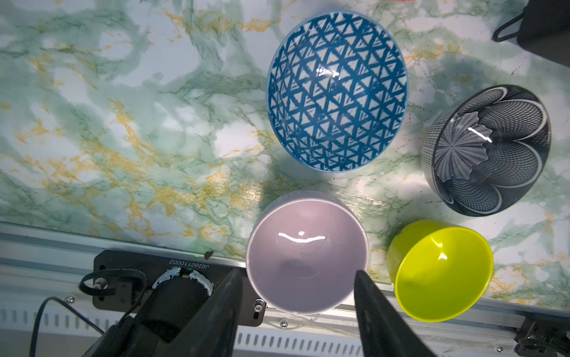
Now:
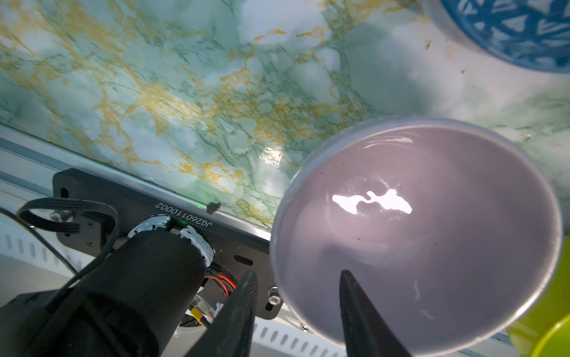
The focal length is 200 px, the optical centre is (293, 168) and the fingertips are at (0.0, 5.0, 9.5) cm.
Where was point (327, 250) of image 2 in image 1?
[283, 264]
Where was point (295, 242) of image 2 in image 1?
[261, 263]
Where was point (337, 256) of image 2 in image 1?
[289, 266]
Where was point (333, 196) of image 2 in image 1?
[279, 233]
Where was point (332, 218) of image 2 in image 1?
[281, 245]
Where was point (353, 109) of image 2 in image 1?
[283, 181]
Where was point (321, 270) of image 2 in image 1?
[282, 276]
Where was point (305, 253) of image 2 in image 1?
[269, 267]
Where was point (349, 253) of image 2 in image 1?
[297, 262]
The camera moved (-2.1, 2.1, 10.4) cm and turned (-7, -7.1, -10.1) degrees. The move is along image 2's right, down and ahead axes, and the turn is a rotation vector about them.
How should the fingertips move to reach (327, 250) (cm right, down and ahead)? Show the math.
Match in image 1: (283, 264)
Lens distortion: small
Corrected for the turn = (283, 264) rotated by (7, 7.1, 10.1) degrees = (294, 234)
Shift in x = 294 - 327 = -33 px
Pixels from centre = 294 - 293 = 1 px
Depth = (focal length · move right - pixels from centre · move ahead) / shift = (200 · (-2.1) - 1 · 10.4) / (-33) = (-420 - 10.4) / (-33) = -430.4 / (-33) = 13.0 cm
Right of the camera ≈ 2.2 cm
Down from the camera ≈ 5.0 cm
Offset = (right, down, depth) - fingertips = (2.2, 5.0, 13.0) - (0.0, 5.0, 9.5) = (2.2, 0.0, 3.5) cm
Between the fingers? no
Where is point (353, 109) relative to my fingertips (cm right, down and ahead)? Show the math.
Match in image 1: (283, 181)
Lens distortion: small, but non-square pixels can throw off triangulation
Estimated depth ≈ 12.8 cm
Right of the camera ≈ 3.8 cm
Down from the camera ≈ -3.5 cm
Offset = (right, down, depth) - fingertips = (3.8, -3.5, 12.8) - (0.0, 5.0, 9.5) = (3.8, -8.5, 3.3) cm
Between the fingers? no
